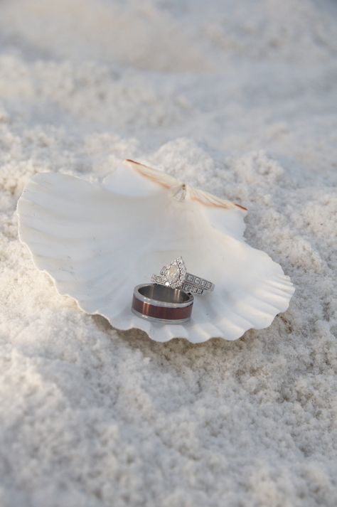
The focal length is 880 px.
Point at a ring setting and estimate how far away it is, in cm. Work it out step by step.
Pixel: (182, 279)
Edges: (153, 274), (213, 289)
Apparent span = sqrt((213 - 153)^2 + (289 - 274)^2) = 62 px
Actual span ≈ 2.1 cm
Distance from the camera = focal length * actual span / apparent span = 880 * 2.1 / 62 = 29.8 cm
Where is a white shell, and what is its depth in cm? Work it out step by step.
Pixel: (143, 244)
Edges: (18, 203), (289, 297)
Apparent span = sqrt((289 - 18)^2 + (297 - 203)^2) = 287 px
Actual span ≈ 10.2 cm
Distance from the camera = focal length * actual span / apparent span = 880 * 10.2 / 287 = 31.3 cm
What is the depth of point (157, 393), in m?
0.27
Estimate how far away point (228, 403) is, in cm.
27.6
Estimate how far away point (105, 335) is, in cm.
28.5
